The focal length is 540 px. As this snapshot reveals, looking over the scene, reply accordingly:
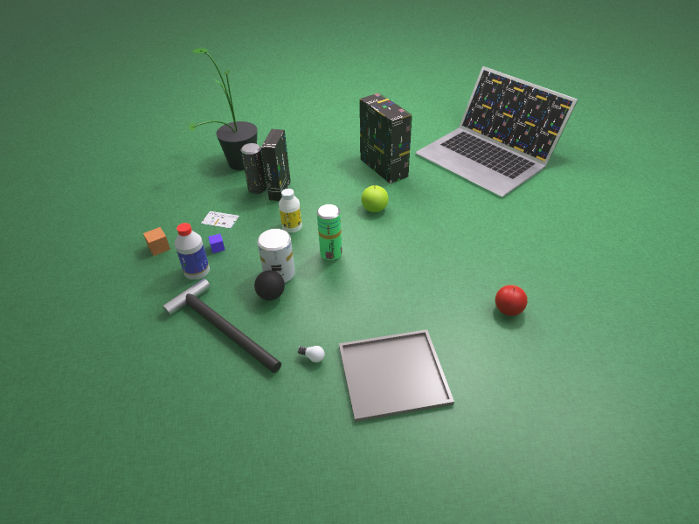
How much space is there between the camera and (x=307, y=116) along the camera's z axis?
5.979 ft

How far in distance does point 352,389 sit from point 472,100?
41.82 inches

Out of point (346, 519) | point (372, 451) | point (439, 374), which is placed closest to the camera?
point (346, 519)

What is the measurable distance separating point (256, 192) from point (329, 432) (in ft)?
2.502

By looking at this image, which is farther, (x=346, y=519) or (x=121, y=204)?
(x=121, y=204)

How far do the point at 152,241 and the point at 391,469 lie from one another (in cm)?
77.9

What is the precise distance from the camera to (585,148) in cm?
163.3

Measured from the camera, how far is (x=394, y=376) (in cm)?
103.8

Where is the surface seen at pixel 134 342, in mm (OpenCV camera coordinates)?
(-447, 169, 1120)

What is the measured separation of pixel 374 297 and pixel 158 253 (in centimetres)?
54.9

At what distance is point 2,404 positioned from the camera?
1018 millimetres

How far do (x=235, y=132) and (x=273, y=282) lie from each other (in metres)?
0.591

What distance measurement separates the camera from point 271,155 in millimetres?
1373

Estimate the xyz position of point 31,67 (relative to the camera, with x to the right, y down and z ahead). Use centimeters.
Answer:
(-129.1, -79.0, 218.3)

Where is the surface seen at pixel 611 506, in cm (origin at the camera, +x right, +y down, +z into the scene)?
(41.5, 38.9, 85.2)

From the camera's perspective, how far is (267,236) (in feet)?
3.910

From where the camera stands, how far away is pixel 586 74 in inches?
79.07

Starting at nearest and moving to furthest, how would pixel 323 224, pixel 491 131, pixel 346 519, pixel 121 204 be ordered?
pixel 346 519
pixel 323 224
pixel 121 204
pixel 491 131

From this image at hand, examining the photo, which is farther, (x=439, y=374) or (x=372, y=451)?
(x=439, y=374)

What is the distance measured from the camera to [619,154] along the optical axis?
5.260 feet

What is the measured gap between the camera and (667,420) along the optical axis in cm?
96.0

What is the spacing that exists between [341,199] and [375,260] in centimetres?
26.3
